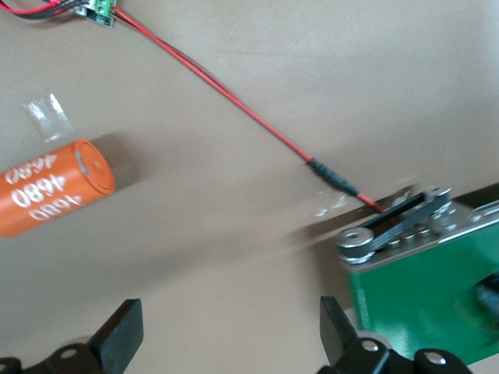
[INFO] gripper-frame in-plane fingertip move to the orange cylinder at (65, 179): Left: 11.7 centimetres, then up: 6.6 centimetres.
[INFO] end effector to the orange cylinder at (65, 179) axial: 4.6 centimetres.
